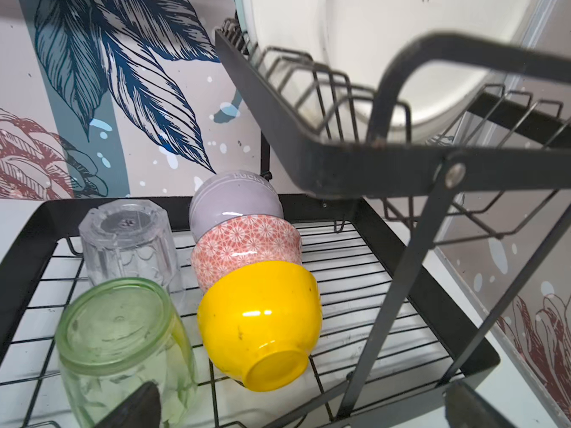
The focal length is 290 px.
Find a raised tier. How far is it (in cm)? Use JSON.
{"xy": [383, 169], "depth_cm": 9.4}
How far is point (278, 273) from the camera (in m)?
0.232
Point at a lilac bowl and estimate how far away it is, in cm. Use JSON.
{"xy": [232, 201], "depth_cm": 30.8}
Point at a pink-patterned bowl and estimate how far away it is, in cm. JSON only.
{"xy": [246, 245], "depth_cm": 25.7}
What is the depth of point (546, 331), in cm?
36.5
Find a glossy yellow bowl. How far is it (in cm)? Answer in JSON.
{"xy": [259, 324], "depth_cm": 21.0}
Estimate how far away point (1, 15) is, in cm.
35.7
